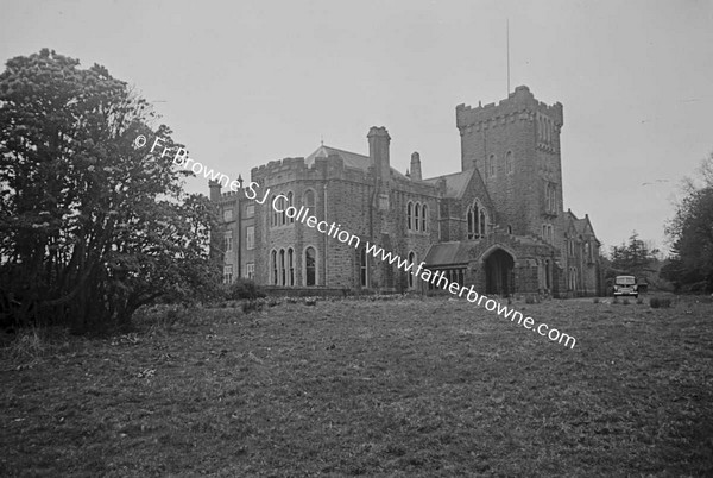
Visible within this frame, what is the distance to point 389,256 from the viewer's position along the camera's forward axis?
41500 millimetres

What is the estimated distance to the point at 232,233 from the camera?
4844 cm

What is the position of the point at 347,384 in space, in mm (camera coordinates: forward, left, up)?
(13555, 183, -2993)

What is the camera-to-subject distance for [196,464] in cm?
1016

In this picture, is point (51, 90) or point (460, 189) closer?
point (51, 90)

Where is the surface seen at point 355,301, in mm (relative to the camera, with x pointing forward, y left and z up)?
(30312, 27, -2868)

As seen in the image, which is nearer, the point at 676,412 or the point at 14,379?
the point at 676,412

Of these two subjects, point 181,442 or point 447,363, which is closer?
point 181,442

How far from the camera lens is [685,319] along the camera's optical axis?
2025 cm

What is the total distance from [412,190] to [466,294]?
9.26 meters

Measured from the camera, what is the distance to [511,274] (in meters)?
43.3

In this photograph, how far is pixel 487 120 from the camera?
54562 millimetres

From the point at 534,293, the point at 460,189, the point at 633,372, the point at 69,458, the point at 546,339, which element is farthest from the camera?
the point at 460,189

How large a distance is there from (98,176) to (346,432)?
12081 mm

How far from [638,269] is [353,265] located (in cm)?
5121

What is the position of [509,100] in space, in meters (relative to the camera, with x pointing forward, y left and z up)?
(52.91, -12.25, 11.11)

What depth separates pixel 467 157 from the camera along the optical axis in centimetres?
5588

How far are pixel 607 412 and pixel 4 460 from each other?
9.97 metres

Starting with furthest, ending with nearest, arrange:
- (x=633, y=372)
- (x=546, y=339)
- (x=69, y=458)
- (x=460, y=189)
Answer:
(x=460, y=189) → (x=546, y=339) → (x=633, y=372) → (x=69, y=458)

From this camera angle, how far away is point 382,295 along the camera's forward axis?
36000 mm

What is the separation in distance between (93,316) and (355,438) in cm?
1231

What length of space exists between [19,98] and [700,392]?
1833 cm

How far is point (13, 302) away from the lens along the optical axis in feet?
63.8
